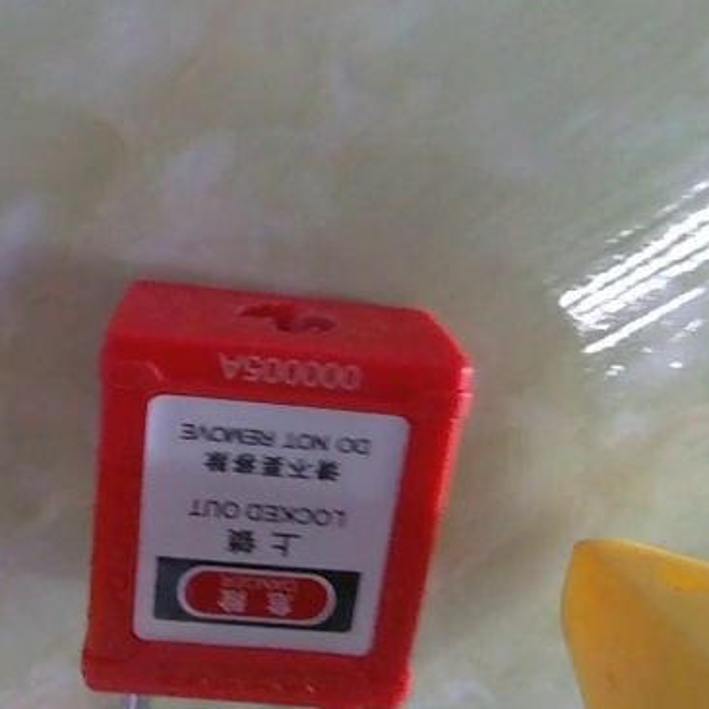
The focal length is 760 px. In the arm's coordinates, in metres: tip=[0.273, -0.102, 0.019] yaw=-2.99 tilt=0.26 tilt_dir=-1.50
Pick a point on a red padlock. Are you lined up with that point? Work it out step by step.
Red padlock: pixel (274, 494)
Going straight down, the gripper lands at: (272, 527)
Error right in the image ≈ 0.001 m
Error up in the image ≈ 0.011 m
Image right, in the arm's axes = (cos(yaw), sin(yaw)) = (cos(-2.99), sin(-2.99)) = (-0.989, -0.151)
Image up, in the arm's axes = (-sin(yaw), cos(yaw)) = (0.151, -0.989)
Move = error right × image right + error up × image up = 0.001 × (-0.989, -0.151) + 0.011 × (0.151, -0.989) = (0.001, -0.011) m
Goal = tip + move = (0.273, -0.102) + (0.001, -0.011) = (0.274, -0.113) m
Length of the move = √(0.001² + (-0.011)²) = 0.011 m
Lined up (within 0.02 m)? 0.011 < 0.02, so yes
